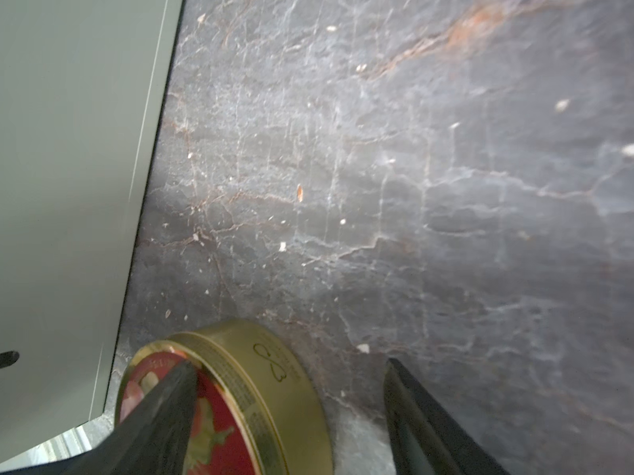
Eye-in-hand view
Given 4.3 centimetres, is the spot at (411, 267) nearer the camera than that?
No.

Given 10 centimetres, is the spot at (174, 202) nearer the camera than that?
No.

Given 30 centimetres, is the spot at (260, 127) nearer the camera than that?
Yes.

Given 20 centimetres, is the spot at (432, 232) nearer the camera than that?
Yes.

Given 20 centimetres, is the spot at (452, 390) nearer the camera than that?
Yes.

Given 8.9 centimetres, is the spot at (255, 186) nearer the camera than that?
No.

